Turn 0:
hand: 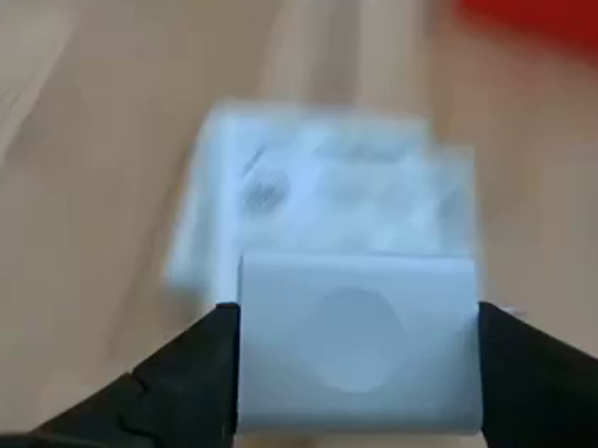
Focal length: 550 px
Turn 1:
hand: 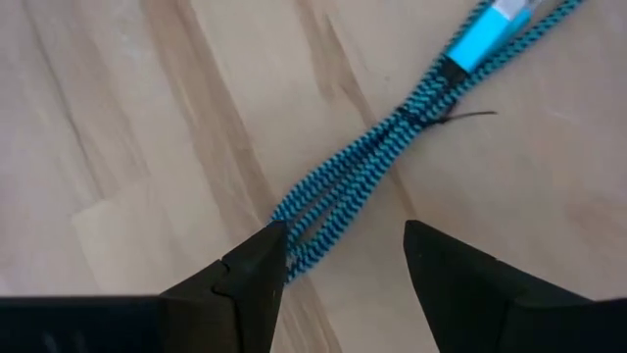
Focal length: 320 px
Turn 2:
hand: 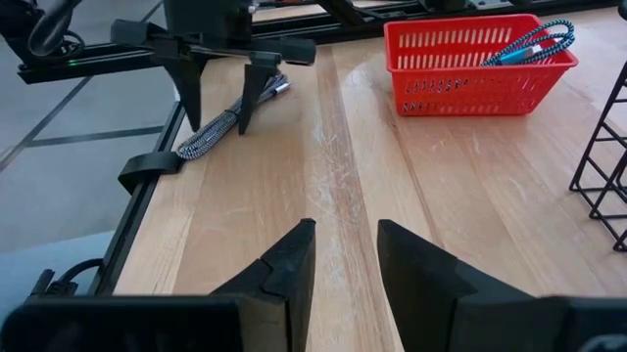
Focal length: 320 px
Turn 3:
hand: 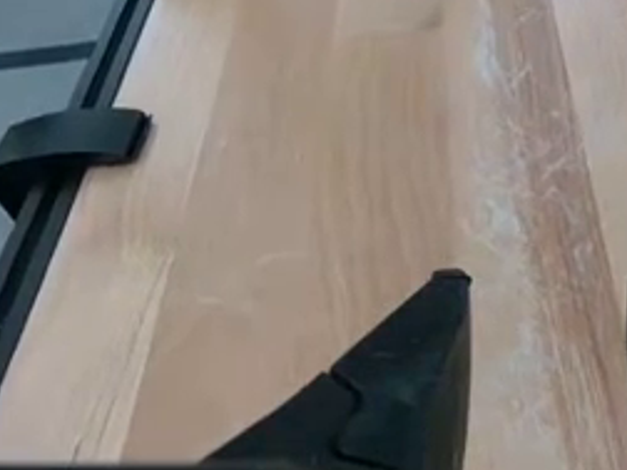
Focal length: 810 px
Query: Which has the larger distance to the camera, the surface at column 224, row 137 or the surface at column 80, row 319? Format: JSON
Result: {"answer": "surface at column 224, row 137"}
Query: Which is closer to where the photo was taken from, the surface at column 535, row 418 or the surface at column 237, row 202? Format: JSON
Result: {"answer": "surface at column 535, row 418"}
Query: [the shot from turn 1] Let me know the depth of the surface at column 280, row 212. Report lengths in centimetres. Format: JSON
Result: {"answer_cm": 12.4}
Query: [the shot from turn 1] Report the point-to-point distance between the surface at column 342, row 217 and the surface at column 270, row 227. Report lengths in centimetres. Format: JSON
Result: {"answer_cm": 3.1}
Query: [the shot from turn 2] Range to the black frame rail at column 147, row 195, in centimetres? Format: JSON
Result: {"answer_cm": 27.8}
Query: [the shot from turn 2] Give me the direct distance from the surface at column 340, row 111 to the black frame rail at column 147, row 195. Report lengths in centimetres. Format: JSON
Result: {"answer_cm": 20.5}
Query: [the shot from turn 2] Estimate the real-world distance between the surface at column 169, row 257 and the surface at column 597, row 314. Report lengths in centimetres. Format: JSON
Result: {"answer_cm": 24.4}
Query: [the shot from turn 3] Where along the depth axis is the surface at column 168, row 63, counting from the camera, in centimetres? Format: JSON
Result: {"answer_cm": 35.2}
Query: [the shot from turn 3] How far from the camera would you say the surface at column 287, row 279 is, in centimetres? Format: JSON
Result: {"answer_cm": 25.9}
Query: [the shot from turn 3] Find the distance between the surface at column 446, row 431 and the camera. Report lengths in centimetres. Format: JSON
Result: {"answer_cm": 8.0}
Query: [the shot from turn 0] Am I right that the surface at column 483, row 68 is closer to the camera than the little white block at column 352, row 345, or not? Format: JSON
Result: {"answer": false}
